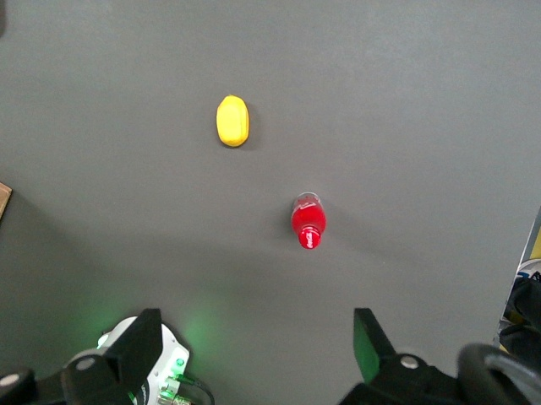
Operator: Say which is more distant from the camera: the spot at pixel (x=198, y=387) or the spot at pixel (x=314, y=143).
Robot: The spot at pixel (x=198, y=387).
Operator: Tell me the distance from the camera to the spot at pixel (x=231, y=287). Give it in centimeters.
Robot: Approx. 63.0 cm.
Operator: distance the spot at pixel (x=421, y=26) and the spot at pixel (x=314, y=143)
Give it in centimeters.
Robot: Approx. 24.8 cm.
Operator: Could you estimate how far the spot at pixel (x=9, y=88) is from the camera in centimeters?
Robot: Approx. 57.9 cm.
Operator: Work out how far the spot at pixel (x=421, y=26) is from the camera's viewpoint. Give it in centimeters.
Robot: Approx. 51.0 cm.
